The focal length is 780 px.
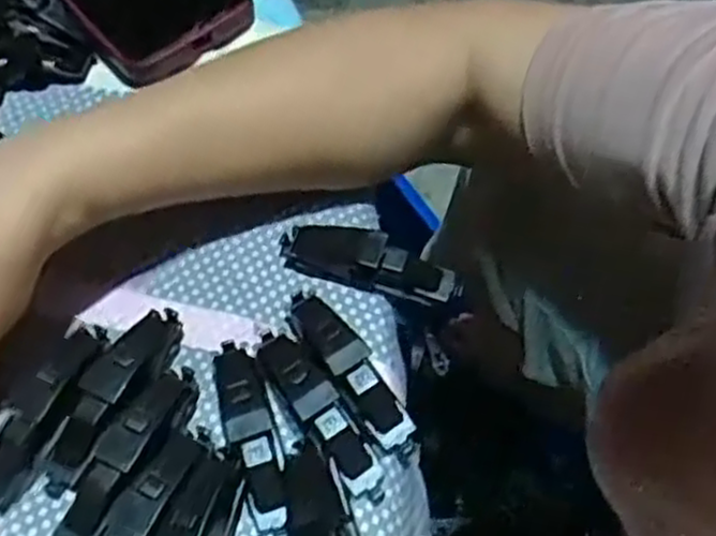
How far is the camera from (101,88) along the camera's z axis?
410 millimetres

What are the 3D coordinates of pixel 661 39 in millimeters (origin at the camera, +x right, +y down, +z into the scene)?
(115, -87, 289)

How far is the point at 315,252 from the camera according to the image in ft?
1.128

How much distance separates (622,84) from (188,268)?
201 millimetres

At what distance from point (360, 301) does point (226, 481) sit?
93 mm

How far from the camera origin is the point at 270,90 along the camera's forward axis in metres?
0.336

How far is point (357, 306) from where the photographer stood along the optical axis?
0.344 meters

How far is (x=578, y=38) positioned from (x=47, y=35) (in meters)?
0.260

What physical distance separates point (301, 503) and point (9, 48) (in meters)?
0.276

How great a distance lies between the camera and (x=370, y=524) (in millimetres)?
301

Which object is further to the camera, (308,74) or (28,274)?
(308,74)

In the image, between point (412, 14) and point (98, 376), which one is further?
point (412, 14)

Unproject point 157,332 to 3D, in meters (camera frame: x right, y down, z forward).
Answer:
(-0.083, 0.027, 0.335)

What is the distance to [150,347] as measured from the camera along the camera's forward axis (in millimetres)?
331

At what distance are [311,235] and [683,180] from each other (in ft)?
0.511

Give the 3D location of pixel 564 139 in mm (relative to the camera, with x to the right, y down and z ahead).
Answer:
(81, -51, 304)

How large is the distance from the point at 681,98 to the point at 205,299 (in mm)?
213

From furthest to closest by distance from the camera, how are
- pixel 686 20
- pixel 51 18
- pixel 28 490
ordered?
1. pixel 51 18
2. pixel 28 490
3. pixel 686 20

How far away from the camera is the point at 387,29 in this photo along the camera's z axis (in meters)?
0.349

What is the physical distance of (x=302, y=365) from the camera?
0.310m

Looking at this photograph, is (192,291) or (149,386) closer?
(149,386)

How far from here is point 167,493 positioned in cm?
29.5

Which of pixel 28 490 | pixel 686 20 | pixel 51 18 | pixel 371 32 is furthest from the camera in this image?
pixel 51 18
